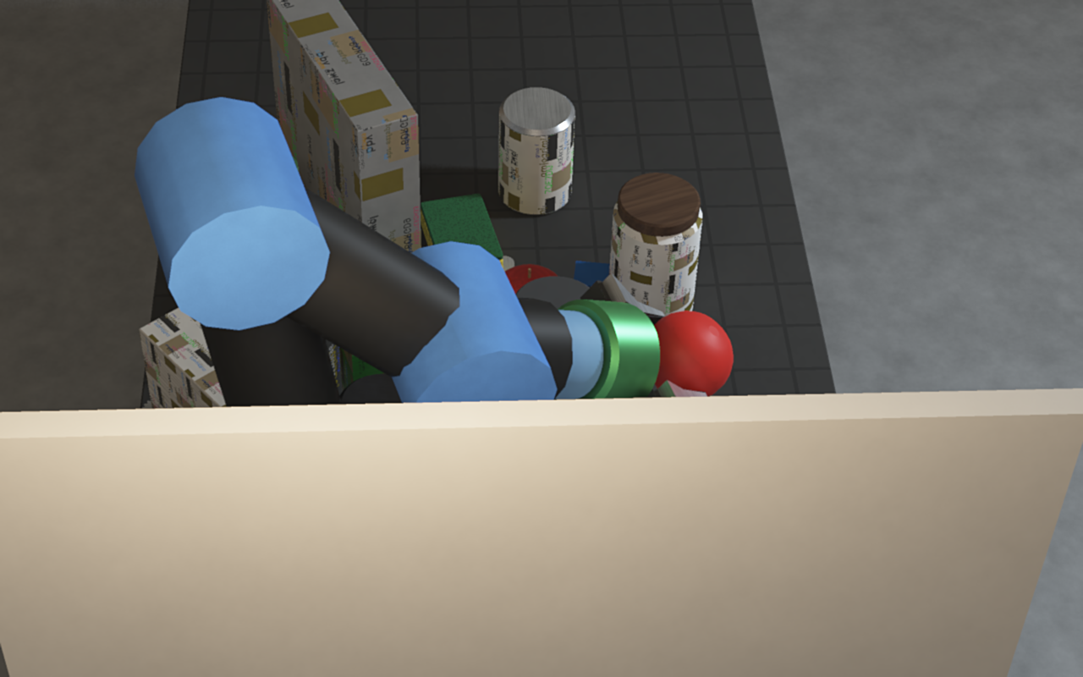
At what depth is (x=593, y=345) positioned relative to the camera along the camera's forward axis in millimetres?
1400

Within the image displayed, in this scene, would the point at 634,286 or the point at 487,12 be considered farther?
the point at 487,12

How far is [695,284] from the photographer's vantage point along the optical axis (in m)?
1.890

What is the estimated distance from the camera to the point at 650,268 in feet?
6.000

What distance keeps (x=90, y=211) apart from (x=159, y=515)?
1875 millimetres

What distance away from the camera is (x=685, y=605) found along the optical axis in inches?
50.19

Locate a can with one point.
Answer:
[536, 151]

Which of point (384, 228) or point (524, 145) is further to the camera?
point (524, 145)

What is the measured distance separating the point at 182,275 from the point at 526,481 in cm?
24.4

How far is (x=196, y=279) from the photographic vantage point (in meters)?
1.221

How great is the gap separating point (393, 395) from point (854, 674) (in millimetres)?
510

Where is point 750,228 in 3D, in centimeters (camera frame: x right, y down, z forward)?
(20.9, -11.0, 200.7)

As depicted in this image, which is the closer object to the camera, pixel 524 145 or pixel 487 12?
pixel 524 145

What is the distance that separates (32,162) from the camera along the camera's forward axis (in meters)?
3.059

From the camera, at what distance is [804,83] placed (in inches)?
127.69

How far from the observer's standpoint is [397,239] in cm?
179.1

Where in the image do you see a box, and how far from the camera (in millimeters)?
(345, 118), 1706 millimeters

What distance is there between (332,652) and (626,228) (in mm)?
642

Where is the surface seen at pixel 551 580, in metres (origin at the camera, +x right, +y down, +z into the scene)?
(0.006, 0.151, 1.250)
